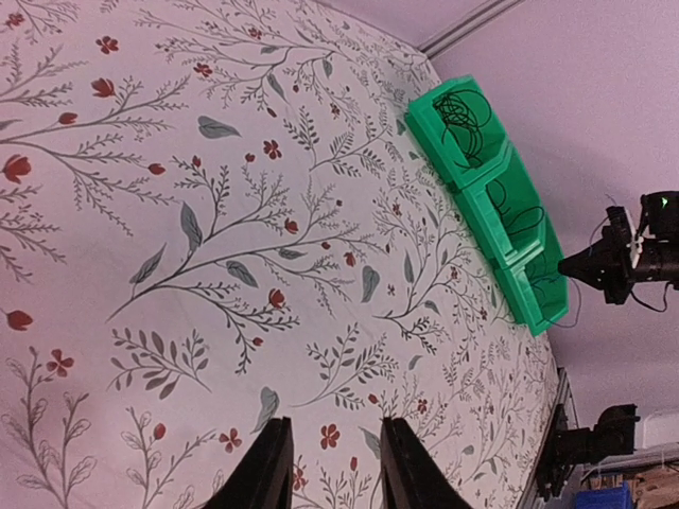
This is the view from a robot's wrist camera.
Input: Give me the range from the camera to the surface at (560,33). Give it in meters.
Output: 0.506 m
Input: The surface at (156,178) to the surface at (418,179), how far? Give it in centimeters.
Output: 29.5 cm
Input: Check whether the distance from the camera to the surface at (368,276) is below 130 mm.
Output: no
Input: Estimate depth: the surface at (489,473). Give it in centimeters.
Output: 31.9 cm
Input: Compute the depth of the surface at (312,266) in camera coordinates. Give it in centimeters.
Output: 24.5 cm
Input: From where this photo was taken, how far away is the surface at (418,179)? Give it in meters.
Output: 0.401 m
